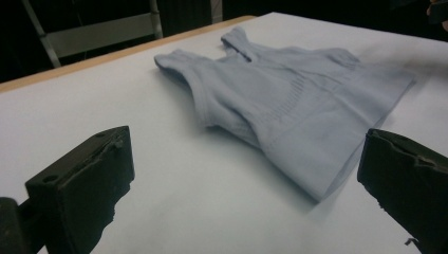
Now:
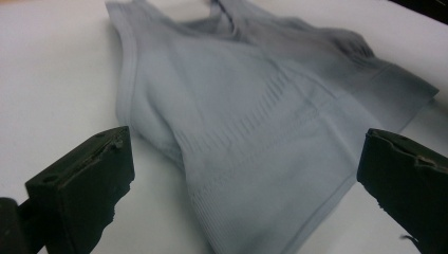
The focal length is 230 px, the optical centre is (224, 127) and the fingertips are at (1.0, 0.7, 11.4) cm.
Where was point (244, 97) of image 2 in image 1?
[278, 92]
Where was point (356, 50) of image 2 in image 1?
[345, 59]
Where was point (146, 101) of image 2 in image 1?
[215, 100]
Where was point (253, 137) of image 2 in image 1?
[293, 113]
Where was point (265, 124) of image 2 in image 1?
[298, 105]
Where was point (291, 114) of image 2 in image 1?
[314, 98]
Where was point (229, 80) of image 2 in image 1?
[265, 84]
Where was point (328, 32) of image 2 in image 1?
[320, 51]
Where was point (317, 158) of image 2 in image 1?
[341, 123]
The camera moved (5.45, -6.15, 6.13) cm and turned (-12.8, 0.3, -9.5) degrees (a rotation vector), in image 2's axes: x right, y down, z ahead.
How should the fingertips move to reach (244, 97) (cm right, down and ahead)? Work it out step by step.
In image 1: (278, 92)
Lens distortion: small
Corrected for the turn = (278, 92) rotated by (12.8, -0.3, 9.5) degrees = (290, 47)
Shift in y = 47 - 97 = -50 px
Pixels from centre = 47 - 127 = -80 px
Depth = (focal length * move down - pixels from centre * move ahead) / shift = (230 * (-6.15) - (-80) * 6.13) / (-50) = (-1414.5 - (-490.4)) / (-50) = -924.1 / (-50) = 18.5 cm
Right of the camera = (x - centre x) * depth / focal length = (244 - 224) * 18.5 / 230 = 1.6 cm
Down from the camera = (y - centre y) * depth / focal length = (97 - 127) * 18.5 / 230 = -2.4 cm
Offset = (right, down, depth) - fingertips = (1.6, -2.4, 18.5) - (1.0, 0.7, 11.4) = (0.6, -3.1, 7.1) cm
Between the fingers? no
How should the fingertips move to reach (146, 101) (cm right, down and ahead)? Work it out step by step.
In image 1: (215, 100)
Lens distortion: small
Corrected for the turn = (215, 100) rotated by (12.8, -0.3, 9.5) degrees = (223, 44)
Shift in x = 223 - 146 = 77 px
Pixels from centre = 223 - 224 = -1 px
Depth = (focal length * move right - pixels from centre * move ahead) / shift = (230 * 5.45 - (-1) * 6.13) / 77 = (1253.5 - (-6.13)) / 77 = 1259.63 / 77 = 16.4 cm
Right of the camera = (x - centre x) * depth / focal length = (146 - 224) * 16.4 / 230 = -5.6 cm
Down from the camera = (y - centre y) * depth / focal length = (101 - 127) * 16.4 / 230 = -1.9 cm
Offset = (right, down, depth) - fingertips = (-5.6, -1.9, 16.4) - (1.0, 0.7, 11.4) = (-6.6, -2.6, 5.0) cm
Between the fingers? no
